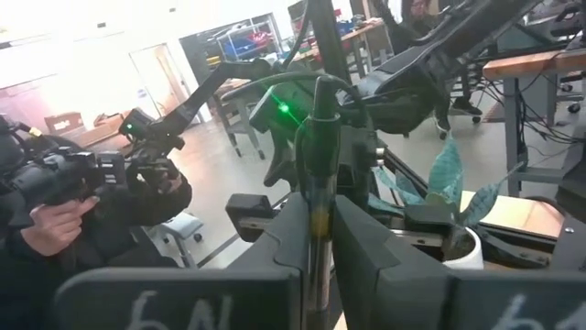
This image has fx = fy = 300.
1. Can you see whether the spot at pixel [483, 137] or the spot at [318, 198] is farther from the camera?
the spot at pixel [483, 137]
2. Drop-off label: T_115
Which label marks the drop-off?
T_115
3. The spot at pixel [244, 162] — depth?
12.7 feet
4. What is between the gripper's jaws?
A dark, slender upright object
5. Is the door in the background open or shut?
The door looks shut.
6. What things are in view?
Robot arms, a camera, a potted plant, tables, stools, shelves, cables, people
